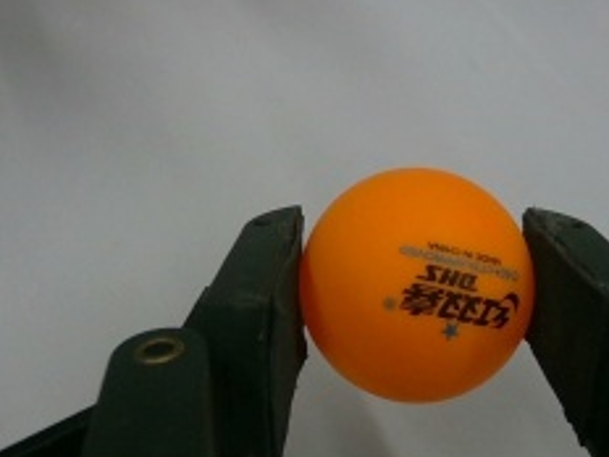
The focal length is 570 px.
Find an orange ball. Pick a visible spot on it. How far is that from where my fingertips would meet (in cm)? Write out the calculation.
Where the fingertips would meet: pixel (411, 253), depth ≈ 11.2 cm
Orange ball: pixel (416, 271), depth ≈ 6.7 cm
Forward = object depth − fingertip depth = 6.7 − 11.2 = -4.5 cm
Right of the fingertips ≈ -0.3 cm
Down from the fingertips ≈ 0.0 cm
Straight-line distance = √(forward² + right² + down²) = √((-4.5)² + (-0.3)² + 0.0²) = 4.5 cm
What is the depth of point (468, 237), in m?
0.070
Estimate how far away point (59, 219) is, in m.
0.162
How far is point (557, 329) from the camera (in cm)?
8.0
